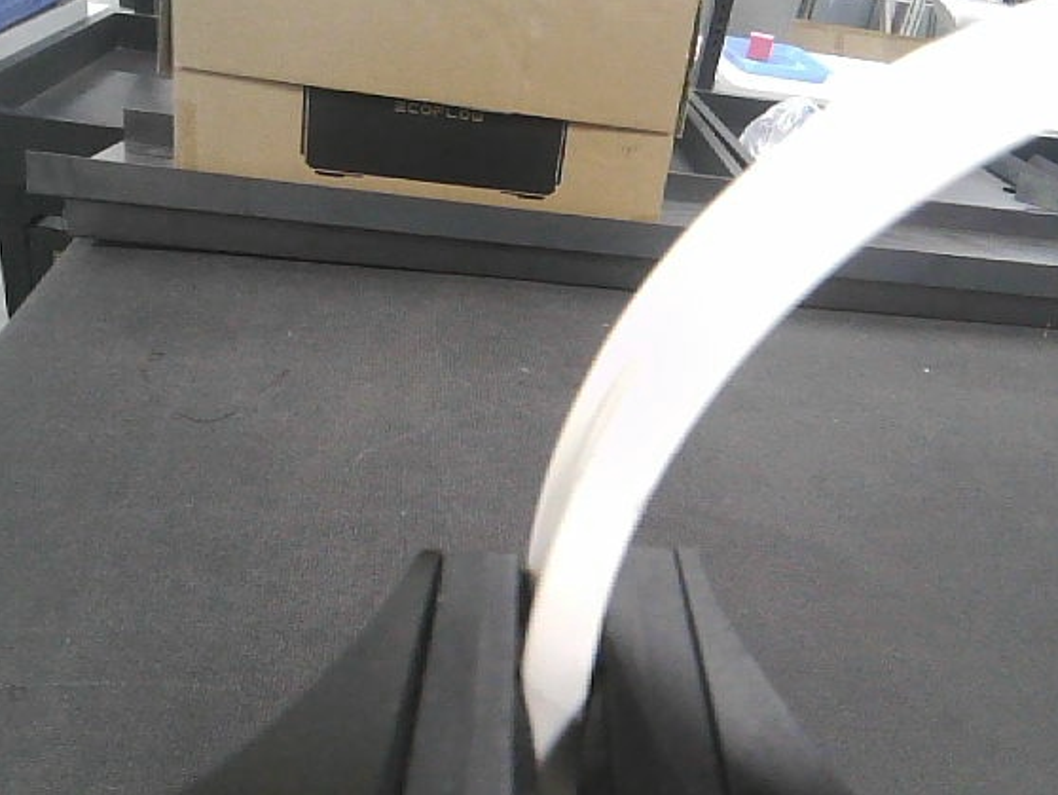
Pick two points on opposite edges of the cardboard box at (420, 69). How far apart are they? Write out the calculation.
True size ≈ 45.1 cm
Edges: (175, 40), (682, 100)
Size in the image = √((682 - 175)² + (100 - 40)²) = 511 px
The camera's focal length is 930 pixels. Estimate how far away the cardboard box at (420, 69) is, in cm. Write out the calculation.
Depth = focal length · true size / size in the image = 930 · 45.1 / 511 = 82.1 cm
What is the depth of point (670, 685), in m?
0.087
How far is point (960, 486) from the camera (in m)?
0.737
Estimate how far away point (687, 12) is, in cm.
84.6
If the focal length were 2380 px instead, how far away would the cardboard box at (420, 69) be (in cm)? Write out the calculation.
Depth = focal length · true size / size in the image = 2380 · 45.1 / 511 = 210.1 cm
